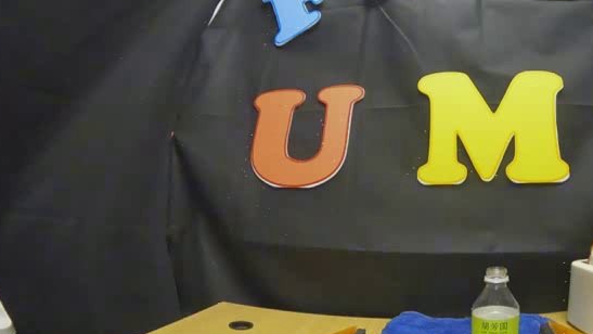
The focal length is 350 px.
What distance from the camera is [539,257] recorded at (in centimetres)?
54.7

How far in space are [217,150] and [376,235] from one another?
1.694 ft

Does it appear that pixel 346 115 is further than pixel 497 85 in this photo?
Yes

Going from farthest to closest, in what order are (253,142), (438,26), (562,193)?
(253,142) → (438,26) → (562,193)

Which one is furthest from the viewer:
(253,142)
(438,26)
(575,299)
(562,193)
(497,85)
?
(253,142)

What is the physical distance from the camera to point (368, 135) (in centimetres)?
80.1

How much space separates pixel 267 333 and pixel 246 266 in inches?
9.90

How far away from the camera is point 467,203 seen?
64.7cm

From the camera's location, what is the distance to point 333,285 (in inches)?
29.84

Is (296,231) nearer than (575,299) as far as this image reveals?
No

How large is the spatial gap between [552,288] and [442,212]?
31.1 centimetres

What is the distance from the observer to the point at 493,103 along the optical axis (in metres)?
0.66

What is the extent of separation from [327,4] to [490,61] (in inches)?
21.12

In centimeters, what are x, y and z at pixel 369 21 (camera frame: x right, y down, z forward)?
(16.3, -45.9, 87.9)

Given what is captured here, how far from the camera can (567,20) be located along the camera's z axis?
594 mm

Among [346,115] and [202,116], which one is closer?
[346,115]

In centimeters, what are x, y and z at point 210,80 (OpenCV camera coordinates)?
(-28.8, -29.3, 104.1)

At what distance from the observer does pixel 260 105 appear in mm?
966

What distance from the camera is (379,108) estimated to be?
80.5 centimetres

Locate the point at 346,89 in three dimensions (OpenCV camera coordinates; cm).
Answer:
(11.7, -22.4, 86.8)

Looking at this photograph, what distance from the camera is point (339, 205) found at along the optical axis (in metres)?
0.78

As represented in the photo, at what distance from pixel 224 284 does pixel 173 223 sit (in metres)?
0.24

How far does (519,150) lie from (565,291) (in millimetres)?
370
